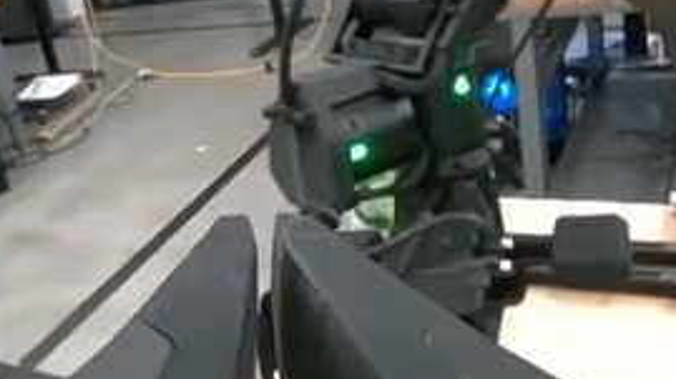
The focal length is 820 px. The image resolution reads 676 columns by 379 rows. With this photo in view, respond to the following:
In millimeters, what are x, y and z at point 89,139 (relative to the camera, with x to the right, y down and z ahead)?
(-1218, -240, 3849)

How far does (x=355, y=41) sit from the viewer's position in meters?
0.477

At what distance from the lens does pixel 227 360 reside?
0.219 feet

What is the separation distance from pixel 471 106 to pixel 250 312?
412 millimetres

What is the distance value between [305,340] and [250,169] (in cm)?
323.1

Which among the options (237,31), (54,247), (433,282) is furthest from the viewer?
(237,31)

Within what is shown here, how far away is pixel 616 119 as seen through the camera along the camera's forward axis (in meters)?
2.943

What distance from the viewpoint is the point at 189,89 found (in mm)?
4320

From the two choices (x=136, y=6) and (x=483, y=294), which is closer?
(x=483, y=294)

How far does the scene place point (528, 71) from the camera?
2.304 metres

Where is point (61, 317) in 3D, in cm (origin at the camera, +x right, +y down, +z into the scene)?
(-85.7, 40.2, 246.3)

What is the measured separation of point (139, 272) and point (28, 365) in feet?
1.714

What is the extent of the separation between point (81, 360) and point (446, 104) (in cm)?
201.7

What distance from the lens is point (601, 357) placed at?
2.624 feet

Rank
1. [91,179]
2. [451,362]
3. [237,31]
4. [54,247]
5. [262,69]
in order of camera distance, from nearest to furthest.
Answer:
[451,362] → [54,247] → [91,179] → [262,69] → [237,31]

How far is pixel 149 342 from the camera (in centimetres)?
6.8

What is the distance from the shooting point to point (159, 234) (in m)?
2.868

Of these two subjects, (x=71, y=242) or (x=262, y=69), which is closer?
(x=71, y=242)

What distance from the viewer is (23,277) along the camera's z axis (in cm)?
272.0

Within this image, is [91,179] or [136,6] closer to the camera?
[91,179]

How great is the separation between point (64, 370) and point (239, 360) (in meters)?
2.335

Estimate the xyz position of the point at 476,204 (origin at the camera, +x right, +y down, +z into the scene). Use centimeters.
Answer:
(7.4, 0.7, 47.8)

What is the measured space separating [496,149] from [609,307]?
42.3cm
